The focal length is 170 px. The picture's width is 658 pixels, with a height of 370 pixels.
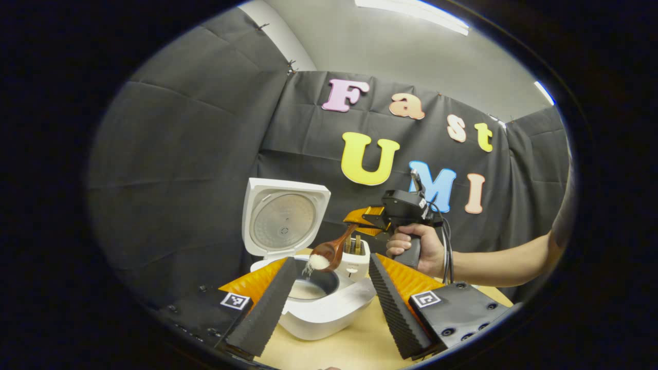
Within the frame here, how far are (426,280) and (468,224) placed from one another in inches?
48.68

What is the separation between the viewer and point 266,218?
15.83 inches

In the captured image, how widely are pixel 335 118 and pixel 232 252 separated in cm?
119.4

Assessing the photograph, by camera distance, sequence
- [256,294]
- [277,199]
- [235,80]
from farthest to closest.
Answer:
[235,80] → [277,199] → [256,294]

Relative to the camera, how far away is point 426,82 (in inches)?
66.42

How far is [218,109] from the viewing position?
1.865 feet

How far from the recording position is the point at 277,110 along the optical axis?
1.012m

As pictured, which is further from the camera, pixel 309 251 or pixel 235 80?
pixel 309 251

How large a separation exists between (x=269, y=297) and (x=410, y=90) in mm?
1432

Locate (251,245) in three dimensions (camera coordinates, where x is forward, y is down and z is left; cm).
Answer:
(40.0, 18.5, 22.3)

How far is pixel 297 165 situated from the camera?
101.5 cm

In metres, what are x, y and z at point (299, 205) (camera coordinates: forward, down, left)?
(0.459, 0.056, 0.087)

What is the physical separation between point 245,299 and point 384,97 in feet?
4.247

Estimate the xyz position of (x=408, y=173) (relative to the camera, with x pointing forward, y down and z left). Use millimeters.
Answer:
(958, -106, -501)

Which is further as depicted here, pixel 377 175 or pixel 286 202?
pixel 377 175

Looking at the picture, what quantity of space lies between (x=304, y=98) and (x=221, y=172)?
806mm

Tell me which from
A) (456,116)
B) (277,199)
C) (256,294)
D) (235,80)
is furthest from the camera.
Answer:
(456,116)

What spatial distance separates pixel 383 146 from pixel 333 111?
42.8 centimetres

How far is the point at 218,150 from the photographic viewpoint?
657 mm

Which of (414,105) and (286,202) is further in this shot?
(414,105)

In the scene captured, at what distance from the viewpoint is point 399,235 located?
10.64 inches

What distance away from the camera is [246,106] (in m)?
0.743

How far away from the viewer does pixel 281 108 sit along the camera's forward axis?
1.013 meters
